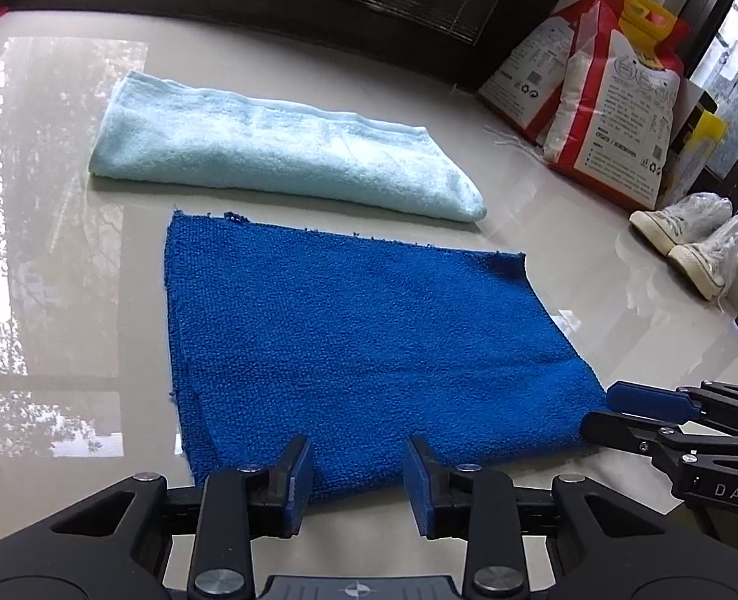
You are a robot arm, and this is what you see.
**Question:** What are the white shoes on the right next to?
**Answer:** They are next to a red and white bag with printing on it.

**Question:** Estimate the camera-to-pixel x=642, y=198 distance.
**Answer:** about 711 mm

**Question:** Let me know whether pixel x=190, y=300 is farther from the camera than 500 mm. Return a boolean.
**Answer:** false

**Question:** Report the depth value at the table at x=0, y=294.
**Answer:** about 172 mm

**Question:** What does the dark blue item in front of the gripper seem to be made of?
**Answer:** Soft terry or microfiber cloth

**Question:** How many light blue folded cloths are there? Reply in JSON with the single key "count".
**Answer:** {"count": 1}

